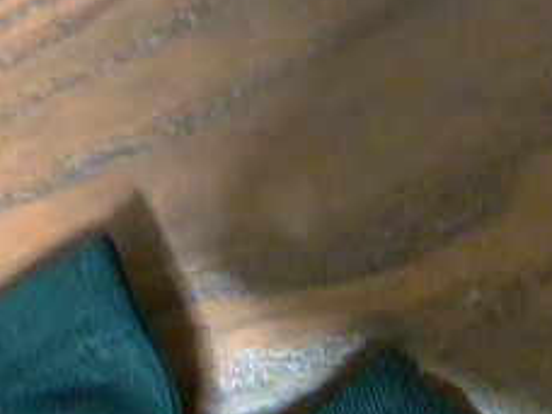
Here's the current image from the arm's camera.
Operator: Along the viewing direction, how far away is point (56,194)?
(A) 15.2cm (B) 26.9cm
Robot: (A)
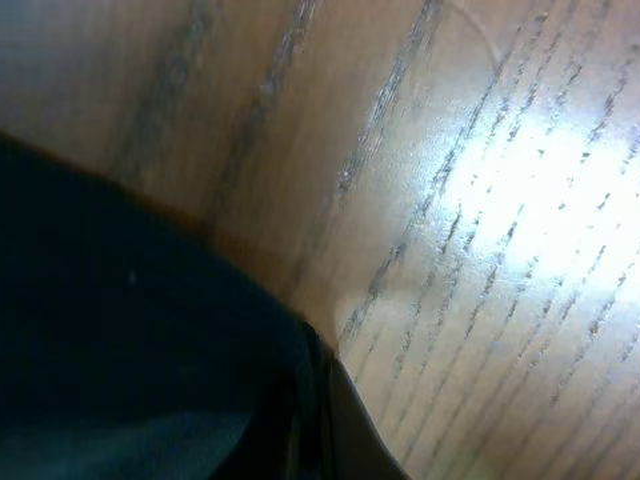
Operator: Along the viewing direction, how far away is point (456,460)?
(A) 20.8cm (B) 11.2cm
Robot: (B)
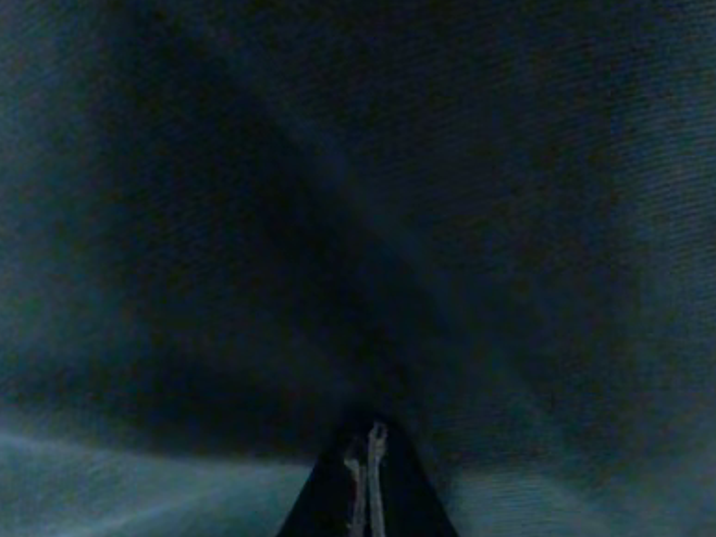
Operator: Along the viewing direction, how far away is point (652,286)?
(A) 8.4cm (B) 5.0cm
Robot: (A)
